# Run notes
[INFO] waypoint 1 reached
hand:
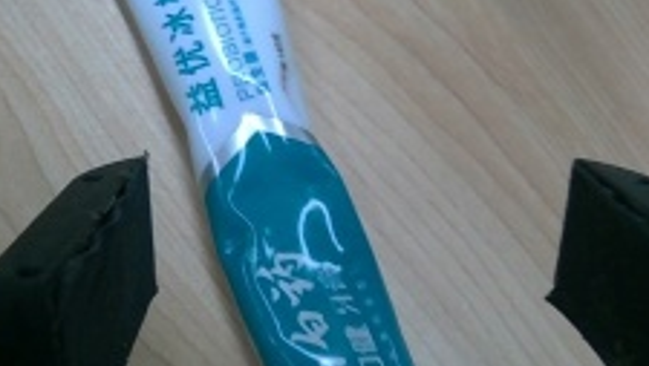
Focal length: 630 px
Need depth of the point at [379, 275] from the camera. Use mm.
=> 160
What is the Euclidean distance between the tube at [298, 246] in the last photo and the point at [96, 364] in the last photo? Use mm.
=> 79
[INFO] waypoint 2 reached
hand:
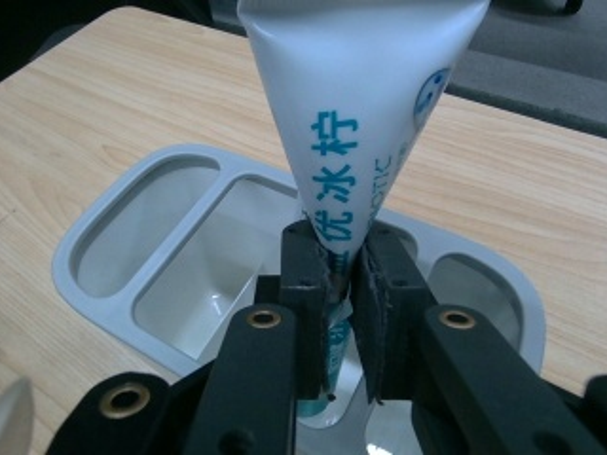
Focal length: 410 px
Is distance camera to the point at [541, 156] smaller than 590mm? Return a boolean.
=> true
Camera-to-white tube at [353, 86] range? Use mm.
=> 63
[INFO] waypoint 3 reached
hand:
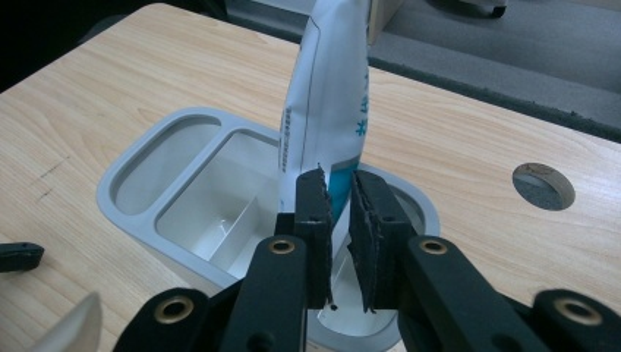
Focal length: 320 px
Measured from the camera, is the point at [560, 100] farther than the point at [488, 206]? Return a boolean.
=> true
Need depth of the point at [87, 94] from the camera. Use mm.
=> 351
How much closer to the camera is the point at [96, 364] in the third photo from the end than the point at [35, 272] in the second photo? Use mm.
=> 188
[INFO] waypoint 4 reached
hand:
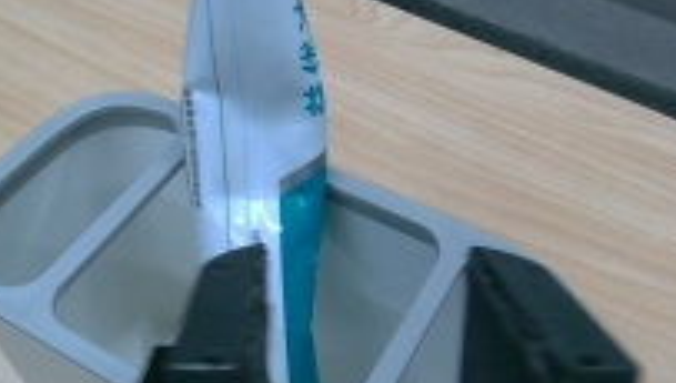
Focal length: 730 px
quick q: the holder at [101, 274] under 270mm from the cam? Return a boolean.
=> true
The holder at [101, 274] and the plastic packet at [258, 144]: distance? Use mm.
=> 51
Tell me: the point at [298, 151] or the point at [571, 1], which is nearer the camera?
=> point at [298, 151]
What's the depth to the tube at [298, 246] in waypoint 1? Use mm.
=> 152
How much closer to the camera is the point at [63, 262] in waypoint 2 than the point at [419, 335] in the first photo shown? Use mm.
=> 37
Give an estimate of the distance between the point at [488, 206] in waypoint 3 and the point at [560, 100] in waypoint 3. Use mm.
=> 1272
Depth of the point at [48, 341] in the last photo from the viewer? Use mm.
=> 151
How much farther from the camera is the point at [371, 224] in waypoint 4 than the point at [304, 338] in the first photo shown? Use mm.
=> 40
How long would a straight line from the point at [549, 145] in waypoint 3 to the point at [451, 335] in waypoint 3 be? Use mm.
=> 329
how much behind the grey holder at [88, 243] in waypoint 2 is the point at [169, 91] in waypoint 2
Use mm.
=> 218
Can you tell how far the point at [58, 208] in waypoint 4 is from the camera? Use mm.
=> 203
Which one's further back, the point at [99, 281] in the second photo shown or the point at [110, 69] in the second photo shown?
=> point at [110, 69] in the second photo shown
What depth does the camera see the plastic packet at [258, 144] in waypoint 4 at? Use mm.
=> 173
